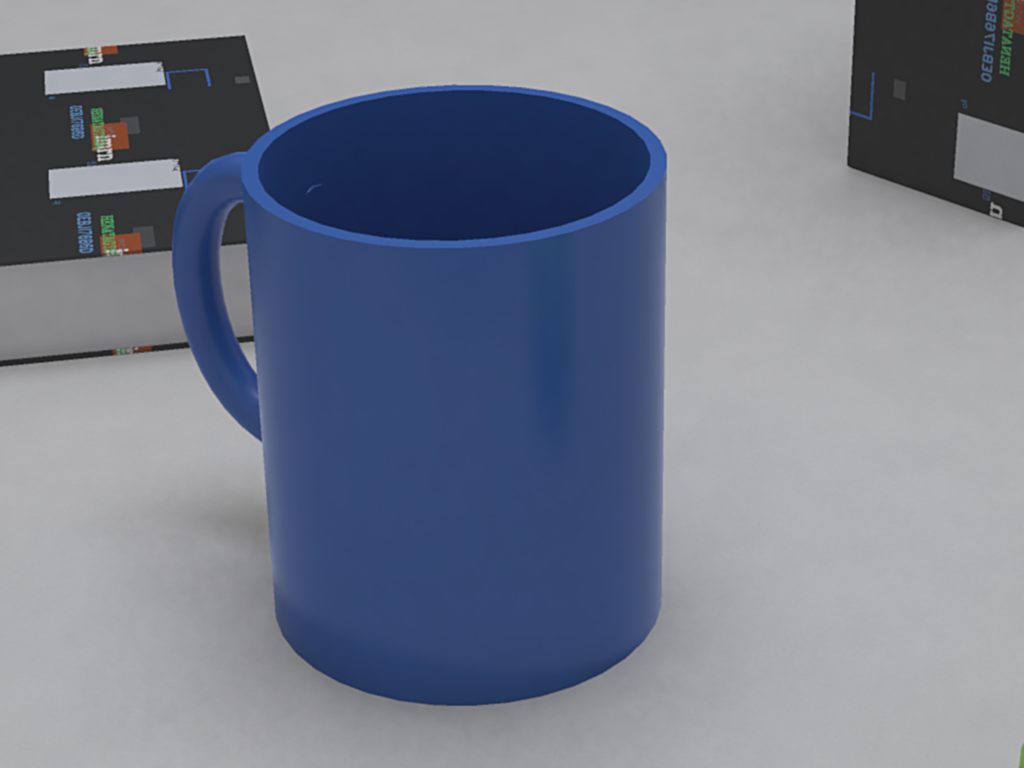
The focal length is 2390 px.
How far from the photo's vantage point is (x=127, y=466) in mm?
527

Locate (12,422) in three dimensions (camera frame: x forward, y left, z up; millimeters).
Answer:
(546, 114, -9)

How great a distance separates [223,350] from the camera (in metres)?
0.495

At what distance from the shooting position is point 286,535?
1.473ft

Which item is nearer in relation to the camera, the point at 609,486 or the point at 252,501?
the point at 609,486

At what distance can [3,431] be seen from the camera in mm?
542

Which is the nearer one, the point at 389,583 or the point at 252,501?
the point at 389,583

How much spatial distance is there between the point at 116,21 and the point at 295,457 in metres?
0.390

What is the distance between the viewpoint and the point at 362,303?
0.409 meters

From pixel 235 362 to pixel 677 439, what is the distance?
0.103m

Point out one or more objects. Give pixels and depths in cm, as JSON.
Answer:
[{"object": "mug", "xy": [448, 382], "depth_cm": 41.3}]

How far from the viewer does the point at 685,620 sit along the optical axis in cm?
46.9

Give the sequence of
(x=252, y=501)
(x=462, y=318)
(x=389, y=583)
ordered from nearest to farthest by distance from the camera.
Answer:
(x=462, y=318), (x=389, y=583), (x=252, y=501)

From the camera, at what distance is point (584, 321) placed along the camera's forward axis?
416 mm

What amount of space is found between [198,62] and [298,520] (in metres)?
0.265

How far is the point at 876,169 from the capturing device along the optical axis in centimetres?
66.1

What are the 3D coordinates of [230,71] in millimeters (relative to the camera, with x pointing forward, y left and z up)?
(669, 79, 87)

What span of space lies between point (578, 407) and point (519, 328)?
0.84 inches
